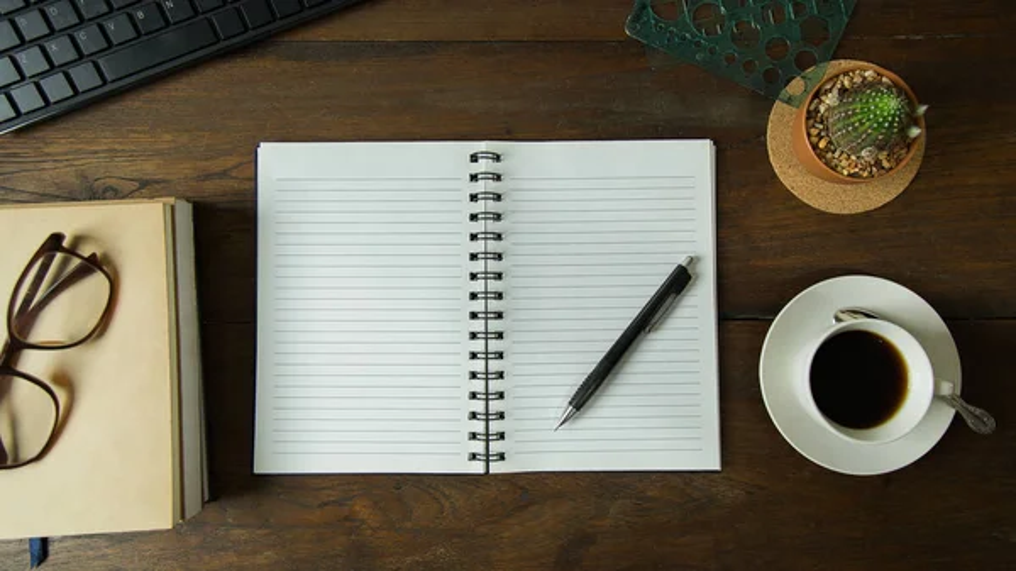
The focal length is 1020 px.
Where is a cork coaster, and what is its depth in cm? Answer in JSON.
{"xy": [818, 185], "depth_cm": 65.8}
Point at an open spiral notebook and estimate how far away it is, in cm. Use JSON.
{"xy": [481, 307], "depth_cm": 65.7}
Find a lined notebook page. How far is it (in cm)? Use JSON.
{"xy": [595, 293], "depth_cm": 65.9}
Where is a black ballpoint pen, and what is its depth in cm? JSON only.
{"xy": [629, 338], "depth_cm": 64.9}
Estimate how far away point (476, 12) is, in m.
0.67
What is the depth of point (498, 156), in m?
0.66
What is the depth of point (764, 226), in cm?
66.2
